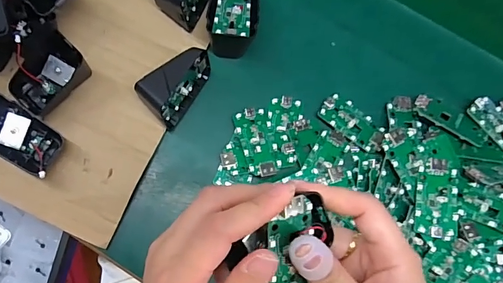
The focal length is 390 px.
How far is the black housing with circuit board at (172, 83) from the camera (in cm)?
34.0
